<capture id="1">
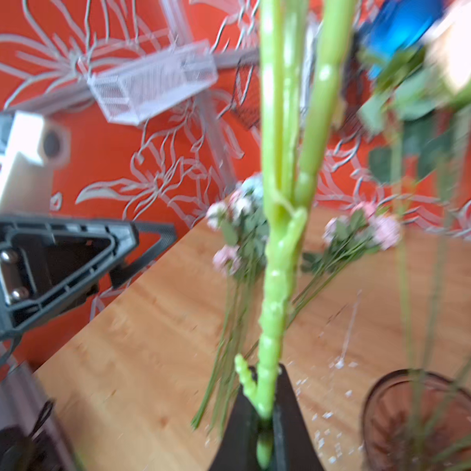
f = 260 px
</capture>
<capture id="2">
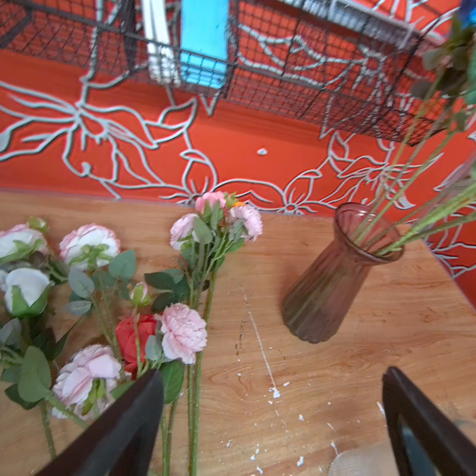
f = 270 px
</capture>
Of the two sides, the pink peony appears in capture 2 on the left.
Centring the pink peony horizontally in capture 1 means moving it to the left.
